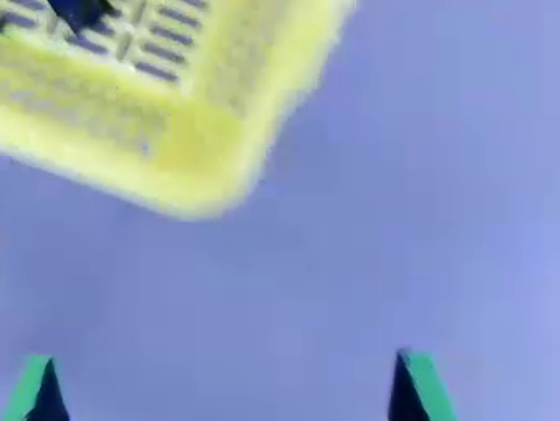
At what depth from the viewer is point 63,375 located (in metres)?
0.443

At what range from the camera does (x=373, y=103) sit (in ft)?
1.422

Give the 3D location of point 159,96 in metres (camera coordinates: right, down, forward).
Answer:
(-0.082, -0.078, 0.404)

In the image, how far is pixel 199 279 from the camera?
442mm

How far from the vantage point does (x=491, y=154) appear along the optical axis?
17.87 inches

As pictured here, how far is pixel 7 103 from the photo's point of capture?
23.6cm

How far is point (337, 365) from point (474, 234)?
0.493 feet

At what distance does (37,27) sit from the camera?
0.385 m

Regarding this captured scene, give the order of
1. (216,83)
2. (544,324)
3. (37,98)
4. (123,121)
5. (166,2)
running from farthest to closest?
(544,324), (166,2), (216,83), (123,121), (37,98)

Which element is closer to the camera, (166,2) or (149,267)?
(166,2)

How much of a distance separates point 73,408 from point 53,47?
28.2cm

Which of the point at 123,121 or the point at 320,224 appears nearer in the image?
the point at 123,121

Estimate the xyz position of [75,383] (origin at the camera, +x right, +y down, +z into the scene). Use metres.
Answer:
(-0.159, 0.139, 0.446)

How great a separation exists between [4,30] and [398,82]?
28.7 cm

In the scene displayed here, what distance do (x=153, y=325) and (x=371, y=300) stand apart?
16.9 centimetres

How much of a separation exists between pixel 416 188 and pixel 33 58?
29.0 cm

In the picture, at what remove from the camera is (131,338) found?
444mm

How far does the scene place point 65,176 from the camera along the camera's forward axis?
414mm

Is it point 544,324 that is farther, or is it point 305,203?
point 544,324

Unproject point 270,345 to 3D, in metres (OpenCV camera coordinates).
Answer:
(-0.006, 0.104, 0.459)

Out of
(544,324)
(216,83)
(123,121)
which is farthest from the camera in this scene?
(544,324)

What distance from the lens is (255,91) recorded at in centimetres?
25.0

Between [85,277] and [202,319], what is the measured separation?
94 millimetres
